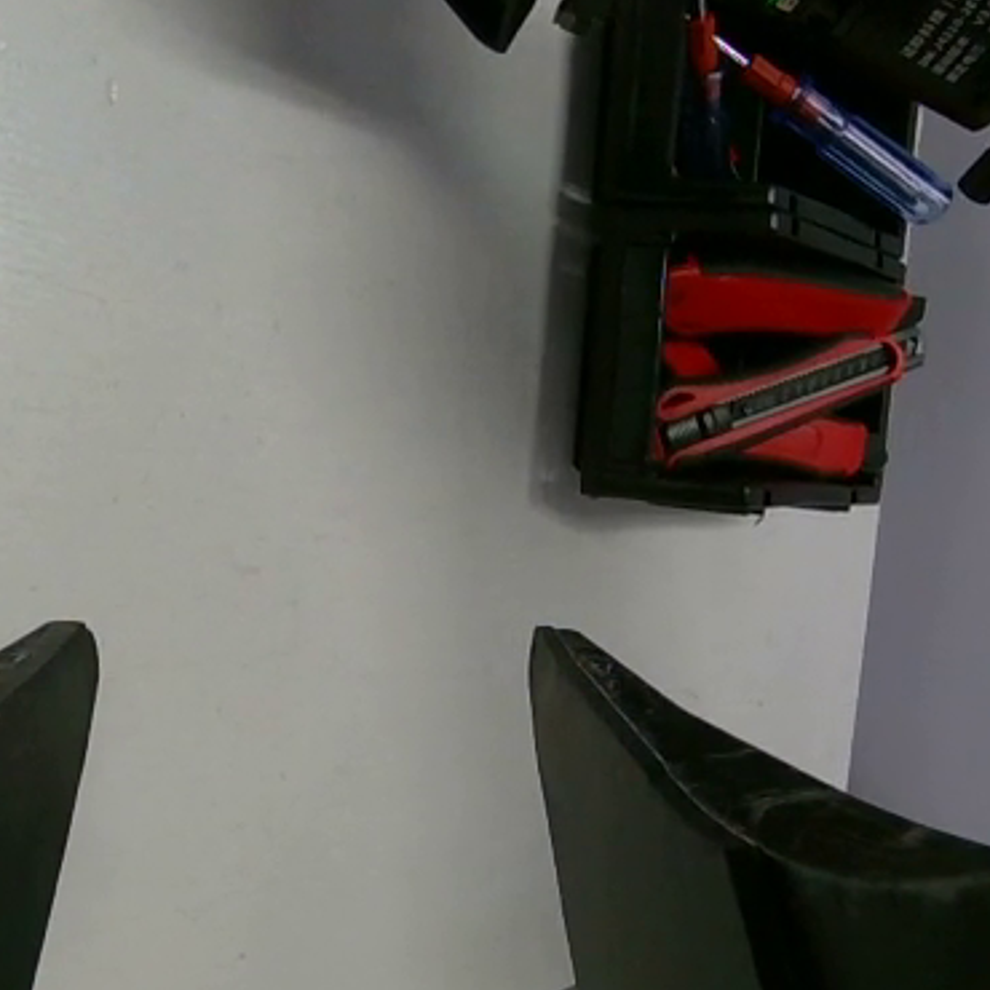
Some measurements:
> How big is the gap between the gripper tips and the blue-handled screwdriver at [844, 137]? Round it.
0.45 m
